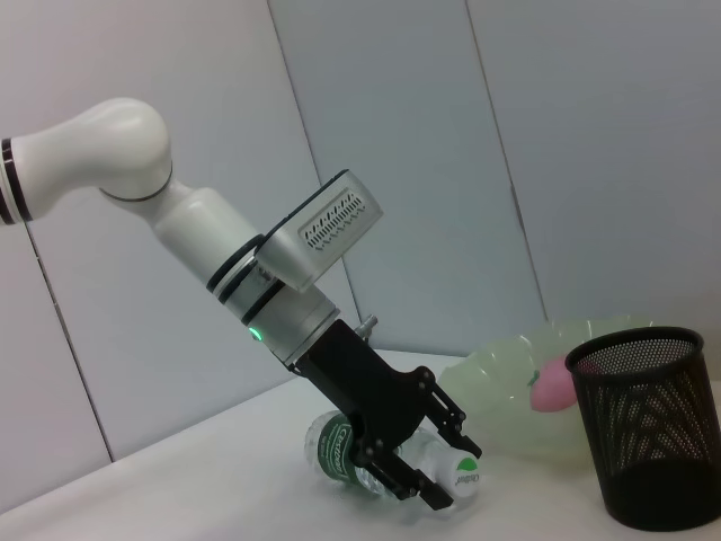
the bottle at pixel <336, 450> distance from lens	57.3 centimeters
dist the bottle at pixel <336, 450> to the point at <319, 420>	5.9 centimeters
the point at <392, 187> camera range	90.0 centimeters
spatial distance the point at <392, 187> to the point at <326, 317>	45.1 centimeters
